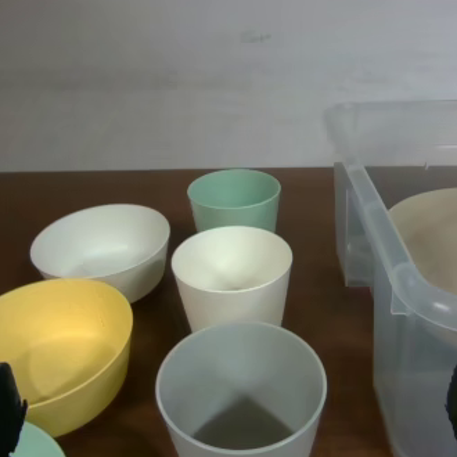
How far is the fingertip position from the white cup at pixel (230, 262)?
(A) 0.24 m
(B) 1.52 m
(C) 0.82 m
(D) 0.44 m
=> (A) 0.24 m
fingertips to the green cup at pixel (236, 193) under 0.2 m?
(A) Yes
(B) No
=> (B) No
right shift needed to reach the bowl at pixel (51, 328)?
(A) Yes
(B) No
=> (B) No
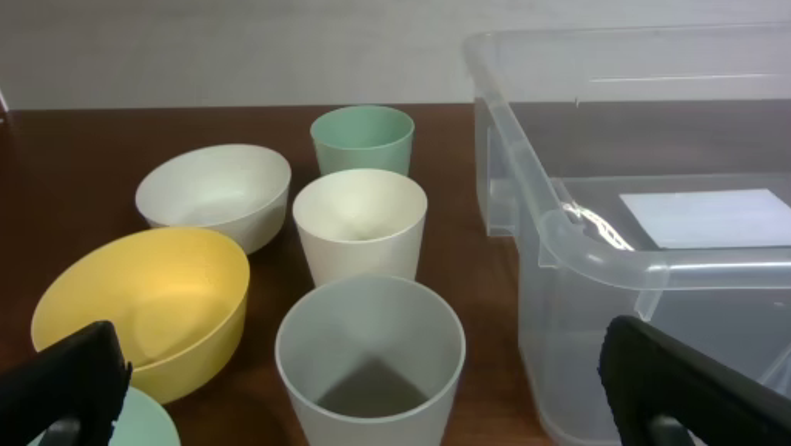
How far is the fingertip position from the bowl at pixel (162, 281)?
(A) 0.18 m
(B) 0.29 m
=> (B) 0.29 m
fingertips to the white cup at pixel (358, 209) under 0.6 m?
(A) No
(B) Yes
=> (B) Yes
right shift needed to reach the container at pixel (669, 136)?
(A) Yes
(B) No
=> (A) Yes
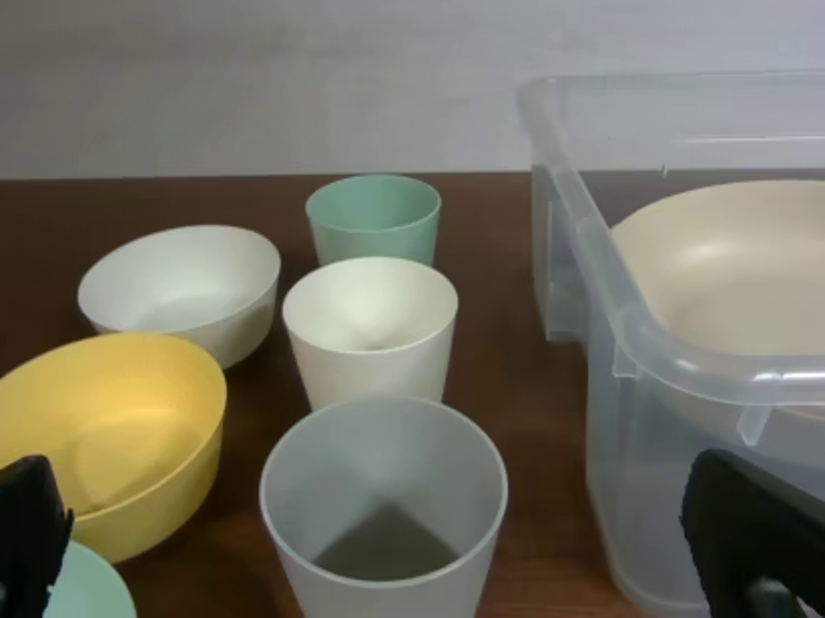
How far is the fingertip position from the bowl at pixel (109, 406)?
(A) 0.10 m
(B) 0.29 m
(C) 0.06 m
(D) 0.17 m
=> (B) 0.29 m
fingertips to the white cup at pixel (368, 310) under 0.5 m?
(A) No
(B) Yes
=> (B) Yes
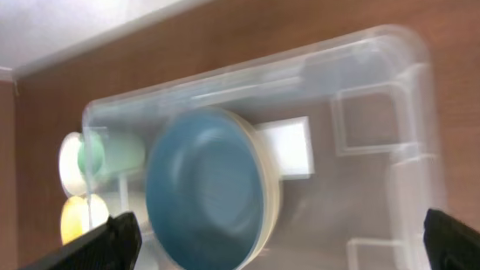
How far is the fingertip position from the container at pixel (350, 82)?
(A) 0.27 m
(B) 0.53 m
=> (A) 0.27 m
